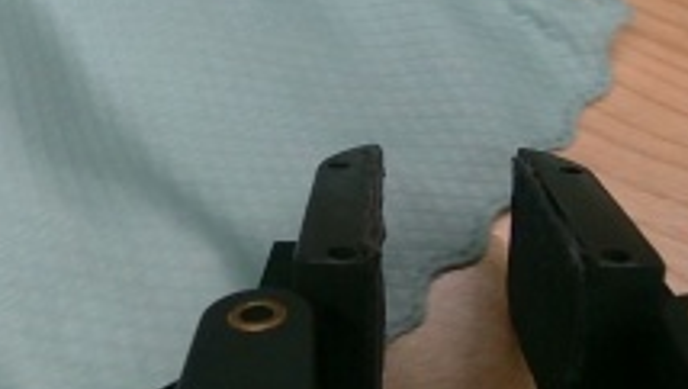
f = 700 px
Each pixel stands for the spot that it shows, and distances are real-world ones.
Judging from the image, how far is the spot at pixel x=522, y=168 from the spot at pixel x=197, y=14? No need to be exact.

around 75 millimeters

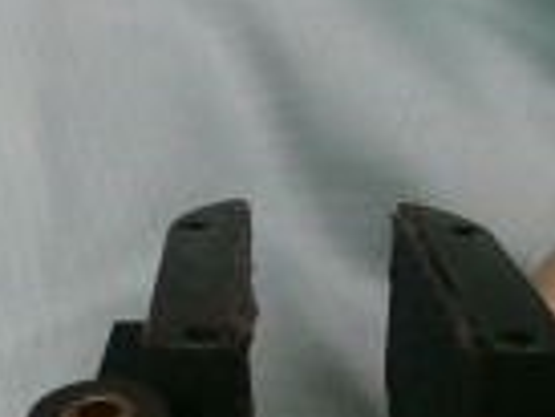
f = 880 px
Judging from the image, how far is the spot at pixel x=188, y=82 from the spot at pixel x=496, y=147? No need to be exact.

around 49 millimeters

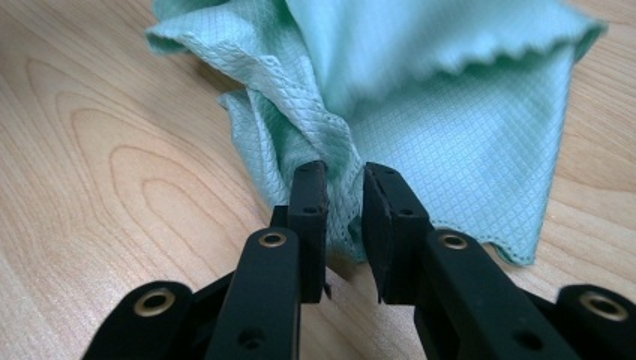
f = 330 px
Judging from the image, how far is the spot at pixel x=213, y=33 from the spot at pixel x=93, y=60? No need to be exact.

around 88 millimeters

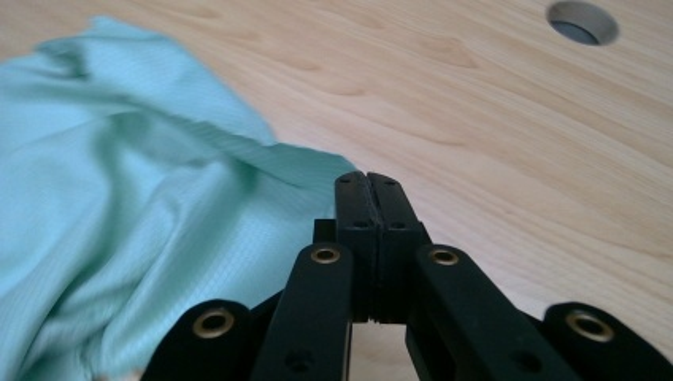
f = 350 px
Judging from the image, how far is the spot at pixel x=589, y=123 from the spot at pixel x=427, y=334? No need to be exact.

around 196 millimeters

